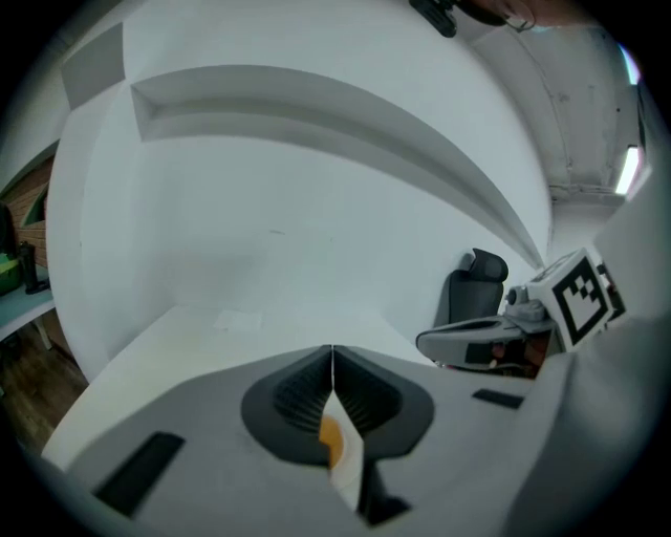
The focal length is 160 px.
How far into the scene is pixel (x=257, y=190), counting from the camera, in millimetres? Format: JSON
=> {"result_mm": 408}
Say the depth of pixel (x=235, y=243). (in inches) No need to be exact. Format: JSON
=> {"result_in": 17}
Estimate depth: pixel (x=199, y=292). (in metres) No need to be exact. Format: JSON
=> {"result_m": 0.42}
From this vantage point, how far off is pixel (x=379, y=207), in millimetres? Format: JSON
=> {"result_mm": 529}
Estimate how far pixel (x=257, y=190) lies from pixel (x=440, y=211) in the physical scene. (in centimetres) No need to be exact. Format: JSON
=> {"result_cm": 74}
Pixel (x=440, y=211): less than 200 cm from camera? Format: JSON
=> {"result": true}
